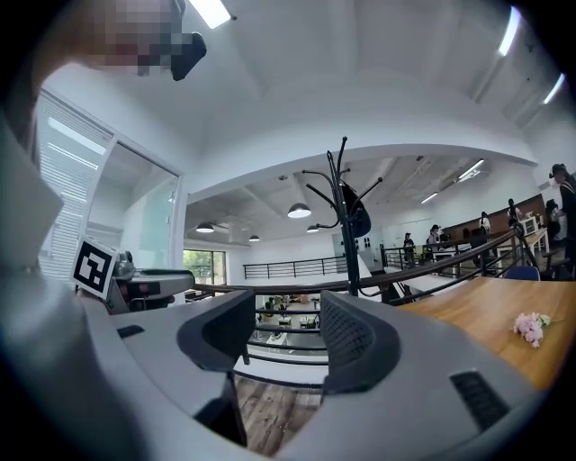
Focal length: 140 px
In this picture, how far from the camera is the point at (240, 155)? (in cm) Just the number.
143.2
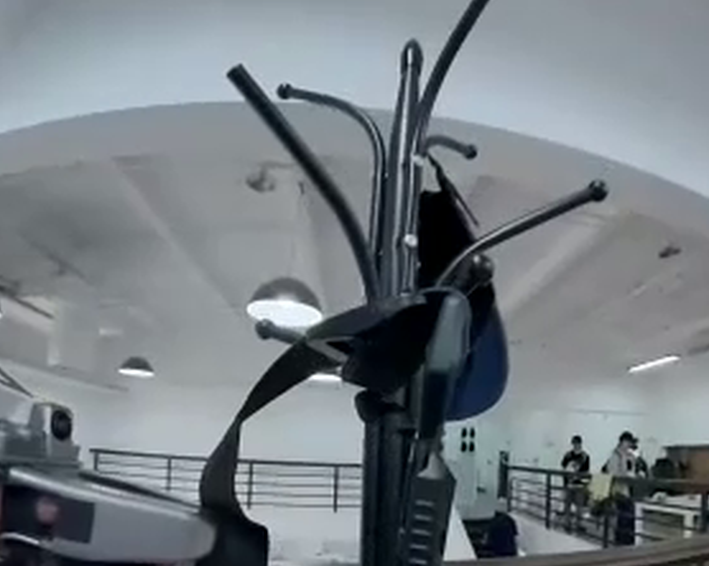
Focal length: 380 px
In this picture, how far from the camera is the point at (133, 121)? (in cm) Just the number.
109.6
